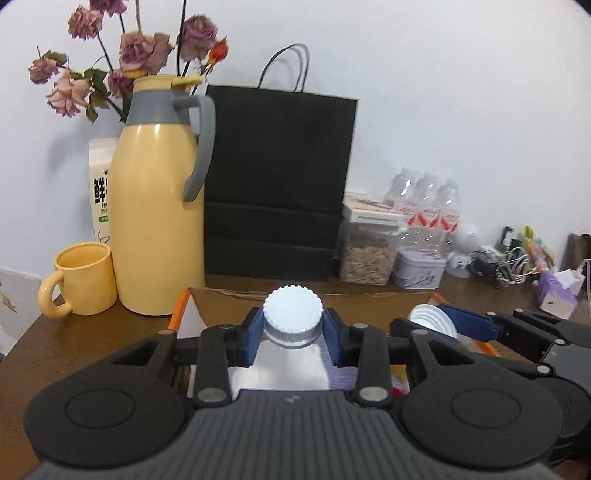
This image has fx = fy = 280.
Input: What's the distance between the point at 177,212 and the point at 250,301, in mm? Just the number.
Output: 138
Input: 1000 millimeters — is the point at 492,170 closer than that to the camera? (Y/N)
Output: Y
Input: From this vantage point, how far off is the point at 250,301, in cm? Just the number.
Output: 31.5
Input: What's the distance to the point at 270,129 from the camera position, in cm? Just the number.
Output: 42.0
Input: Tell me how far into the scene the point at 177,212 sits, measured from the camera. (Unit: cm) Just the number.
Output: 31.2
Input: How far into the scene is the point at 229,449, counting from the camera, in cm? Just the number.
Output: 4.2
